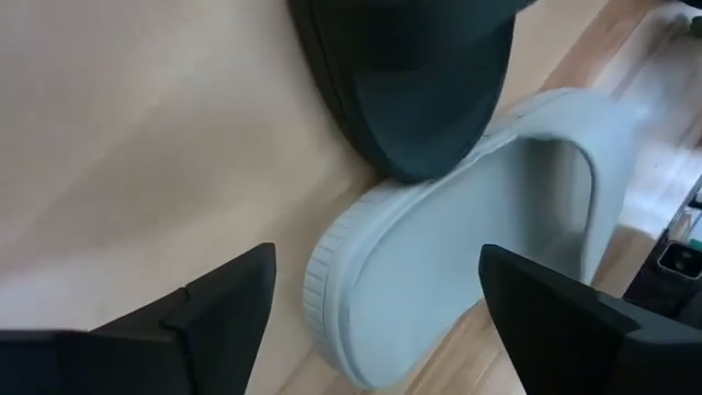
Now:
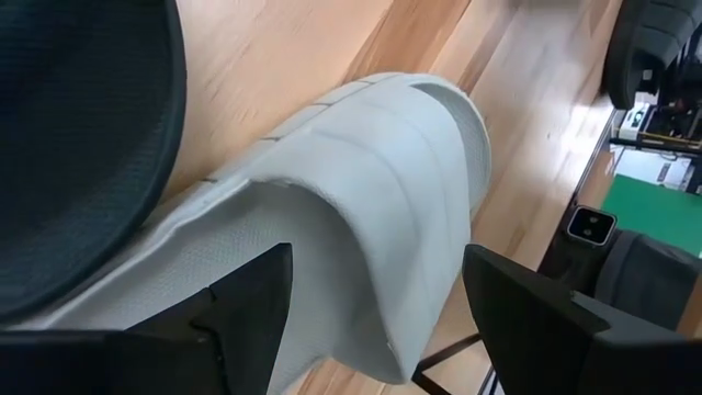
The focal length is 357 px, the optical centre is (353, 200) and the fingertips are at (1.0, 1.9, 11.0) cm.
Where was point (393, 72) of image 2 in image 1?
[574, 87]
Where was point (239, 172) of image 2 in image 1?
[505, 132]
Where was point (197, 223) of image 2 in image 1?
[490, 155]
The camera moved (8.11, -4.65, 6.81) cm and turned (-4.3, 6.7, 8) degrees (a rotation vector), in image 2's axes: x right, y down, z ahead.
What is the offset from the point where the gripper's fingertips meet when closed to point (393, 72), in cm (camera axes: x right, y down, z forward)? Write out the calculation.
In image 1: (574, 87)
Lens distortion: small
Without the rotation = (574, 87) rotated by (4.3, -6.7, -8) degrees = (507, 38)
Disparity in x = 507 - 393 = 114 px
Pixels from centre = 507 - 353 = 154 px
Depth = (focal length * move right - pixels from centre * move ahead) / disparity = (357 * 8.11 - 154 * 6.81) / 114 = (2895.27 - 1048.74) / 114 = 1846.53 / 114 = 16.2 cm
Right of the camera = (x - centre x) * depth / focal length = (393 - 353) * 16.2 / 357 = 1.8 cm
Down from the camera = (y - centre y) * depth / focal length = (72 - 200) * 16.2 / 357 = -5.8 cm
From the fingertips = (right, down, depth) - fingertips = (1.8, -5.8, 16.2) - (1.0, 1.9, 11.0) = (0.8, -7.7, 5.2) cm
Between the fingers? no
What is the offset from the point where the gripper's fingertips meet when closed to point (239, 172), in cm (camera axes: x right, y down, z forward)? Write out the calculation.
In image 1: (505, 132)
Lens distortion: small
Without the rotation = (505, 132) rotated by (4.3, -6.7, -8) degrees = (448, 90)
Disparity in x = 448 - 239 = 209 px
Pixels from centre = 448 - 353 = 95 px
Depth = (focal length * move right - pixels from centre * move ahead) / disparity = (357 * 8.11 - 95 * 6.81) / 209 = (2895.27 - 646.95) / 209 = 2248.32 / 209 = 10.8 cm
Right of the camera = (x - centre x) * depth / focal length = (239 - 353) * 10.8 / 357 = -3.4 cm
Down from the camera = (y - centre y) * depth / focal length = (172 - 200) * 10.8 / 357 = -0.8 cm
From the fingertips = (right, down, depth) - fingertips = (-3.4, -0.8, 10.8) - (1.0, 1.9, 11.0) = (-4.4, -2.7, -0.2) cm
Between the fingers? no
